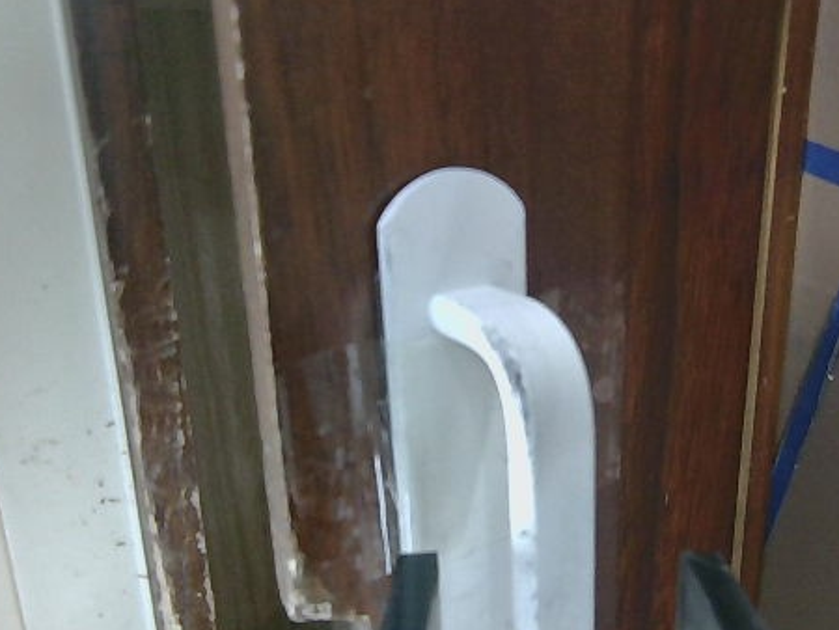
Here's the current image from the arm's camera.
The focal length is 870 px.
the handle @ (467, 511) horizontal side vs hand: left
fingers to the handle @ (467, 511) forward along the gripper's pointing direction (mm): 36
